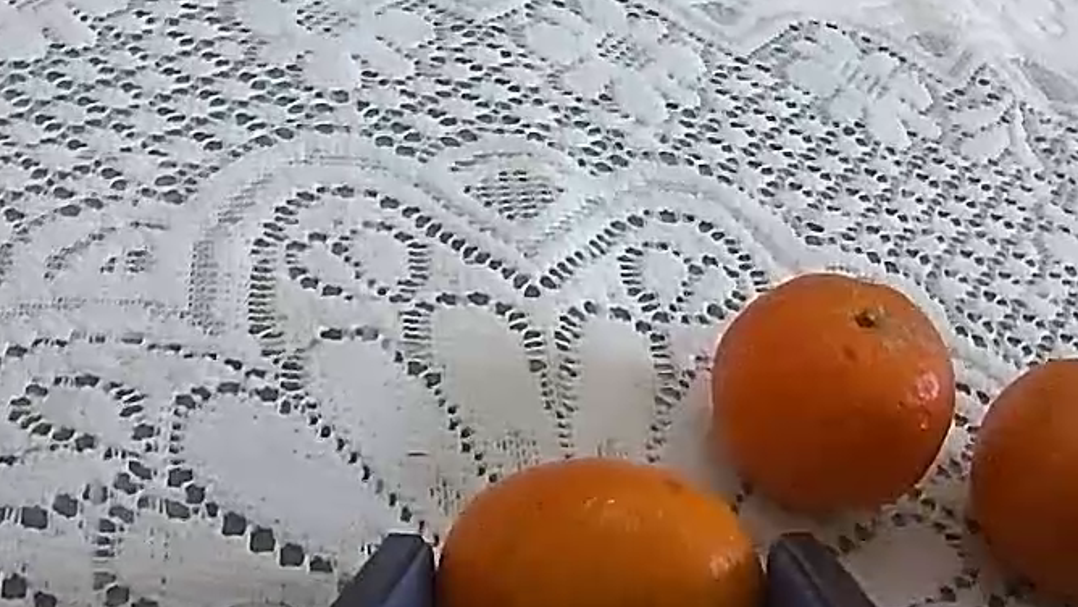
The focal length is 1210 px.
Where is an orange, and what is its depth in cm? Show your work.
Pixel: (835, 383)
Endpoints: (712, 393), (952, 393)
Span in the image = 952 - 712 = 240 px
Actual span ~ 4.2 cm
Depth = focal length * actual span / span in the image = 1210 * 4.2 / 240 = 21.2 cm
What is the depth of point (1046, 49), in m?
0.41
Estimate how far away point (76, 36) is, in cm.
25.8
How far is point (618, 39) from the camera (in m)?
0.32
